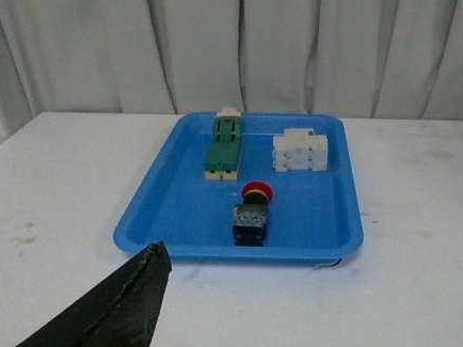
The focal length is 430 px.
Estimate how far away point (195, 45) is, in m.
0.68
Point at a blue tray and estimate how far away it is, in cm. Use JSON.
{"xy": [180, 209], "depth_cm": 53.6}
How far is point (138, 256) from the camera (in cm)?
9.1
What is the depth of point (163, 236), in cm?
49.3
